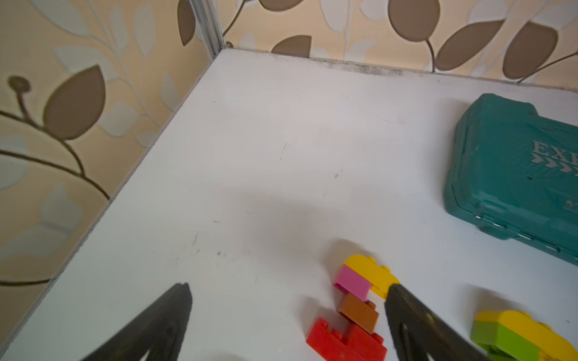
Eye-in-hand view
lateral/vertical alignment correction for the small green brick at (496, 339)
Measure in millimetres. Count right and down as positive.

(+191, +116)

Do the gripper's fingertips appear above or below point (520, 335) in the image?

above

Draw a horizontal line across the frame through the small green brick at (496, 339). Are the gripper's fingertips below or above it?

above

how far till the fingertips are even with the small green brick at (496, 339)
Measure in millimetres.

40

